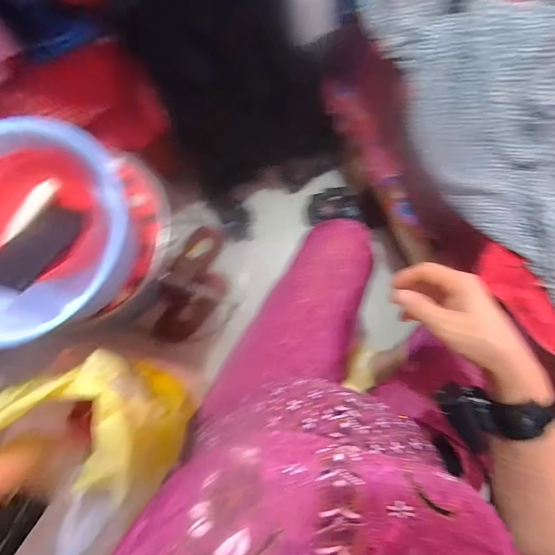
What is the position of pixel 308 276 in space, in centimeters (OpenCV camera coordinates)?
(4.7, 0.0, 45.2)

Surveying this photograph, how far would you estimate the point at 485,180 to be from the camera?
458 mm

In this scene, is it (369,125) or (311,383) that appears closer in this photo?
(311,383)

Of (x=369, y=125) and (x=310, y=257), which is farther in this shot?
(x=369, y=125)

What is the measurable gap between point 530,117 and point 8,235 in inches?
28.57

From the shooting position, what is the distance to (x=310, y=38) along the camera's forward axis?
2.045ft

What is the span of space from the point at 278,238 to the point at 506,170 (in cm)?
59.9

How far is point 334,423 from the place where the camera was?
346 millimetres

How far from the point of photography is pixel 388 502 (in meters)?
0.218

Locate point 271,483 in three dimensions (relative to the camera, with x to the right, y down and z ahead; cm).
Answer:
(-0.2, 14.8, 23.2)

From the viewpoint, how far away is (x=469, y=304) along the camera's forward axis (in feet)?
0.912

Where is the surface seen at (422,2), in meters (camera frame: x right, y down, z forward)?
(0.205, -0.378, 0.464)

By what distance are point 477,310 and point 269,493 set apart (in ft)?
0.731

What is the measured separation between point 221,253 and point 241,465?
75.9cm

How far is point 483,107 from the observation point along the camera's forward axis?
443mm

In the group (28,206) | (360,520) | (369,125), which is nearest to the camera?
(360,520)

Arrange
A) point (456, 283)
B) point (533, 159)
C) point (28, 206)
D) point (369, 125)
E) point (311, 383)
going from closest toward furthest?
point (456, 283)
point (311, 383)
point (533, 159)
point (28, 206)
point (369, 125)

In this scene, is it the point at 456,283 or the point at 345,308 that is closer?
the point at 456,283

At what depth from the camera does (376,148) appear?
2.598 feet

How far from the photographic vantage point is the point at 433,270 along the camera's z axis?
305mm

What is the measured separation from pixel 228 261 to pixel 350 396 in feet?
2.151

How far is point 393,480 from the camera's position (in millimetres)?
237

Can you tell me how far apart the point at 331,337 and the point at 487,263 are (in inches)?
9.81
